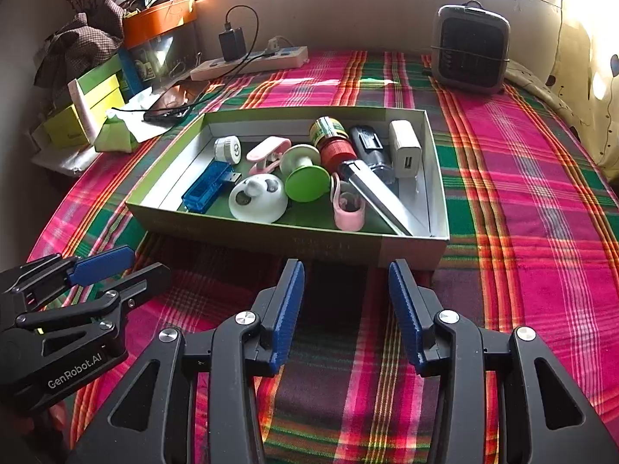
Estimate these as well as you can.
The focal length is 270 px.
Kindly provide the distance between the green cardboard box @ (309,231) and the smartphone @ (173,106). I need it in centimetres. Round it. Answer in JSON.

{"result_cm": 36}

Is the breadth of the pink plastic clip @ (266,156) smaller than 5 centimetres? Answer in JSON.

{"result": true}

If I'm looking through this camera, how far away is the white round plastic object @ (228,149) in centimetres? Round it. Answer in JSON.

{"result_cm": 22}

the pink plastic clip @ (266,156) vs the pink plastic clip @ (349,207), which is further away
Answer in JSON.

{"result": "pink plastic clip @ (266,156)"}

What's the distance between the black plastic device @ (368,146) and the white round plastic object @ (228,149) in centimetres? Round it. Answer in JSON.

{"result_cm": 12}

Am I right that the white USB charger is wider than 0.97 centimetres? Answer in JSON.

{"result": true}

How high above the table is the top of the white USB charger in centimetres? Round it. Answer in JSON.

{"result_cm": 4}

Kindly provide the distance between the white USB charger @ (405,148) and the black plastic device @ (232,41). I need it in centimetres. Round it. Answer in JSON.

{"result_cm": 45}

